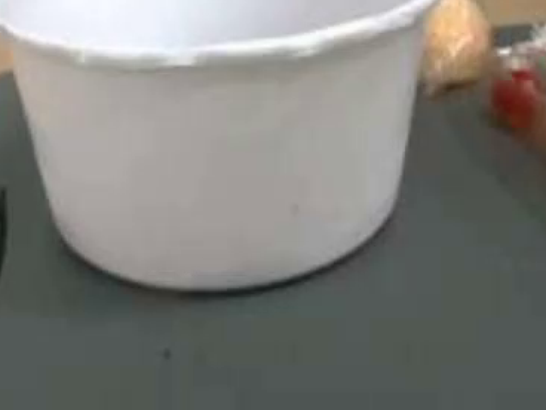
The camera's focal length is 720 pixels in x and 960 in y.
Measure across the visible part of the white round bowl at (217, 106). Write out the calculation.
Real size ≈ 17.5 cm
Opposite edges: (29, 125), (413, 88)
Size in the image = √((413 − 29)² + (125 − 88)²) = 386 px
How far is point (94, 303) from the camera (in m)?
0.330
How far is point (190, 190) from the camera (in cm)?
29.8
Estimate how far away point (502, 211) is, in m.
0.367
